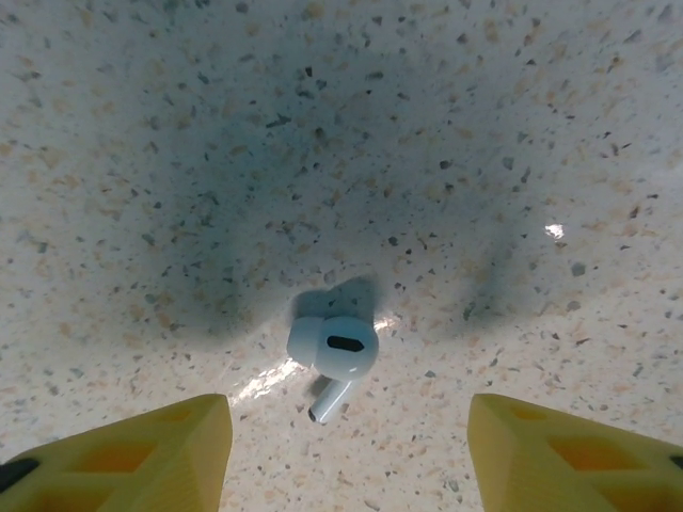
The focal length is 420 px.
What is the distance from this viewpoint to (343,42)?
85 millimetres

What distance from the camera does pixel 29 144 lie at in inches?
3.59

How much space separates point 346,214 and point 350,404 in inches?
2.16

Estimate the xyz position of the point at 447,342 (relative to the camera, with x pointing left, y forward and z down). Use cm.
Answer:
(-2.8, 11.0, 2.2)

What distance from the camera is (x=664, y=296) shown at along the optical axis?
10.6 centimetres

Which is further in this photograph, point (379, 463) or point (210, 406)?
point (379, 463)

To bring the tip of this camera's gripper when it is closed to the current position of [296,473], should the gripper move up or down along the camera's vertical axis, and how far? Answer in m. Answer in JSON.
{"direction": "down", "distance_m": 0.030}

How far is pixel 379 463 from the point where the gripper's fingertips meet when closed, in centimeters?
4.3

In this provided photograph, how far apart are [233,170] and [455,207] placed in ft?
0.169

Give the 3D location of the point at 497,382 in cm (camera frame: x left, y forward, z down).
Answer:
(-4.3, 11.5, 3.4)

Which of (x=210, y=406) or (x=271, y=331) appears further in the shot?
(x=271, y=331)

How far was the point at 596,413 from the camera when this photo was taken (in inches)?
4.70

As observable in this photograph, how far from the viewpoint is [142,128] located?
9.0cm

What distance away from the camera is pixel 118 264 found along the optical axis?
10.2cm

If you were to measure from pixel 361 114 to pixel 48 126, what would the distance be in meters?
0.068

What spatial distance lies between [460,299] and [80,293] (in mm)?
96

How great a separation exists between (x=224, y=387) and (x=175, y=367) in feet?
0.047

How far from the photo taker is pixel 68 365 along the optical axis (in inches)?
4.40

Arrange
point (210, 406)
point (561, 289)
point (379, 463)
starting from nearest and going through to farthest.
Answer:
point (210, 406), point (561, 289), point (379, 463)

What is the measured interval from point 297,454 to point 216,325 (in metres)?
0.048

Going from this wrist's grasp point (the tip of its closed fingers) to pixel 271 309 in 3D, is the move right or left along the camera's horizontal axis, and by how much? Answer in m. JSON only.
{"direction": "left", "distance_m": 0.020}

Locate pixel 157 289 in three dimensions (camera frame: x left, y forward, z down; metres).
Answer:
(0.046, 0.104, 0.007)

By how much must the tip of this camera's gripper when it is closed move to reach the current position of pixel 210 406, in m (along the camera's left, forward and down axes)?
(0.028, -0.010, -0.005)

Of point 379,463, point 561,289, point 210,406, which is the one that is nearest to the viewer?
point 210,406

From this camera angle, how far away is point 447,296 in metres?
0.105

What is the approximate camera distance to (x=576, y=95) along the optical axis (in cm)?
8.9

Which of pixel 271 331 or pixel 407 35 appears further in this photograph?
pixel 271 331
